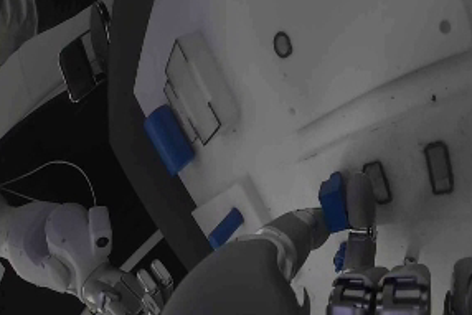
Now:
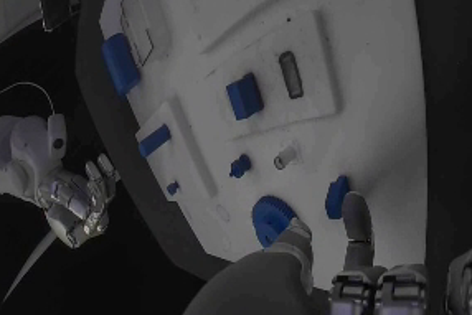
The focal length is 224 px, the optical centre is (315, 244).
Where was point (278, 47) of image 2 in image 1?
[424, 134]
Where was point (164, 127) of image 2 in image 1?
[234, 212]
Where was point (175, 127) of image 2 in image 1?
[250, 211]
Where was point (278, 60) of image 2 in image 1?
[422, 150]
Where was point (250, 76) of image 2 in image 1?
[375, 165]
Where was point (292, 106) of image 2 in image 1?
[435, 202]
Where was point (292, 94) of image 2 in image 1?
[437, 190]
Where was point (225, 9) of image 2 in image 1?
[338, 77]
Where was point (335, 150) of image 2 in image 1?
out of view
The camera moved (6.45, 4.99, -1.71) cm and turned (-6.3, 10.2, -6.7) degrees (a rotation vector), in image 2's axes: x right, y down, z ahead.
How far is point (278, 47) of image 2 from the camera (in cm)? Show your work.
Match in image 1: (424, 134)
Lens distortion: too large to triangulate
Estimated depth ≈ 11.8 cm
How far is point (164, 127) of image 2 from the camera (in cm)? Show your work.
Match in image 1: (234, 212)
Lens distortion: too large to triangulate
Estimated depth ≈ 21.3 cm
